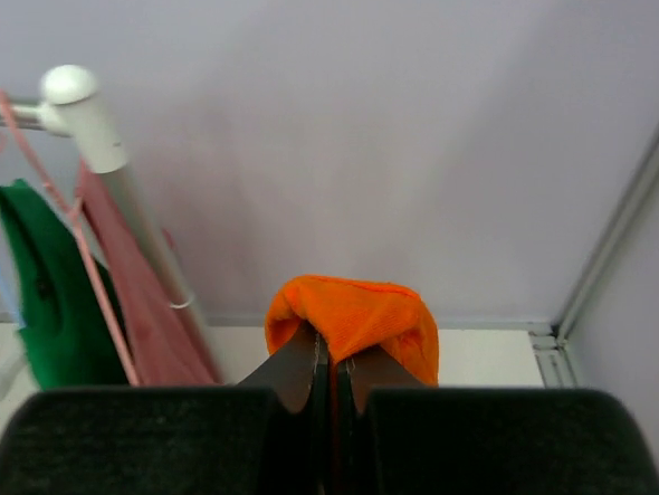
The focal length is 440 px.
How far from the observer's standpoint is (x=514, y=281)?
75.2 cm

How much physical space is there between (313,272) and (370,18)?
422 millimetres

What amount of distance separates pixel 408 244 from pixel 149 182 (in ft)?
1.338

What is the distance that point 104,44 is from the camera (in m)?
0.506

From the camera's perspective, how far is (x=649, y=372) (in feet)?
1.963

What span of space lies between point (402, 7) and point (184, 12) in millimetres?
237

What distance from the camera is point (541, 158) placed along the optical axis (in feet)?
1.903

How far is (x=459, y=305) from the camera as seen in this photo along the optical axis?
2.652 feet

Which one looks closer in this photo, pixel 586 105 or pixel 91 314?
pixel 91 314

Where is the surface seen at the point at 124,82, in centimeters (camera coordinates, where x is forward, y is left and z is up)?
(53.8, 25.3, 20.4)

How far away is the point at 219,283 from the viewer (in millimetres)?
803

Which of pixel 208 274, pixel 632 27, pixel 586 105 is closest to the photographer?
pixel 632 27

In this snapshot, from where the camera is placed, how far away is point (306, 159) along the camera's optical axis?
602mm

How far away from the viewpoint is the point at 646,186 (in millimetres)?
579

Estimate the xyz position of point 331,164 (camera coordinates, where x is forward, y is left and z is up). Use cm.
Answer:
(60.6, -0.3, 11.4)

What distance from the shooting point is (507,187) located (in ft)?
2.019

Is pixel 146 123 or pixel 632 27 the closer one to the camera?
pixel 632 27

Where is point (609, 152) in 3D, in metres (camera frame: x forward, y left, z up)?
(0.568, -0.371, 0.126)

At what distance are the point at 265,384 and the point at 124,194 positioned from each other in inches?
10.51

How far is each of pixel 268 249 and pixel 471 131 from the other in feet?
1.206

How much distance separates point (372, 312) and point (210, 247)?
661mm

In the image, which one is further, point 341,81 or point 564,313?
point 564,313

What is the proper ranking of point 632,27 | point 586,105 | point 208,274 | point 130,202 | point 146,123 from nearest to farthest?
point 130,202 < point 632,27 < point 586,105 < point 146,123 < point 208,274
